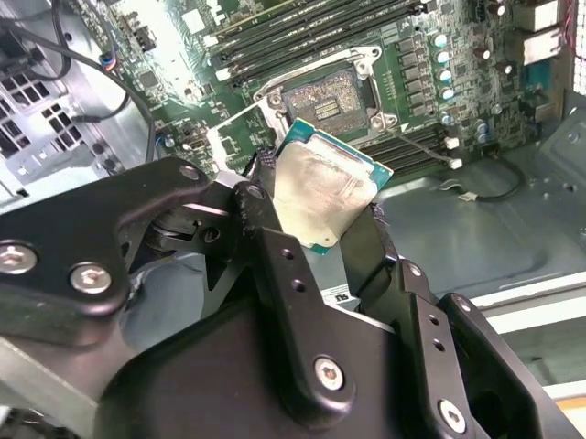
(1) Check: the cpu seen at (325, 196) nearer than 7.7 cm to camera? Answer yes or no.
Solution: No.
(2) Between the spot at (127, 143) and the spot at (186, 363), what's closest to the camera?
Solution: spot at (186, 363)
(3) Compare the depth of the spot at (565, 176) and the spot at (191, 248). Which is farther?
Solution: spot at (565, 176)
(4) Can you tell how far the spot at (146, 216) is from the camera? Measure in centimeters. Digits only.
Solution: 8.4
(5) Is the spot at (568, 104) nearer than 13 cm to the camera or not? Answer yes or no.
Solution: No.
